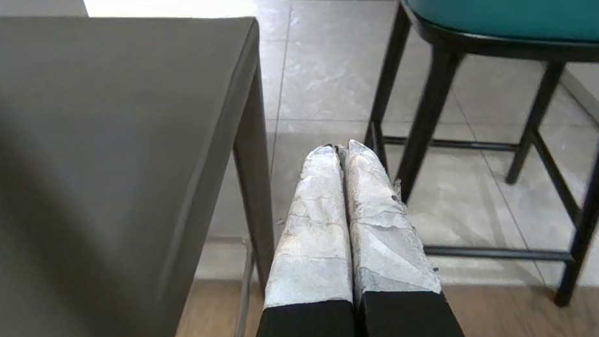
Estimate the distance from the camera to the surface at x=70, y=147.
26.9 centimetres.
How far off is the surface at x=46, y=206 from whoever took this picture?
22.5 centimetres.
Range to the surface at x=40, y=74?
34.4 centimetres.
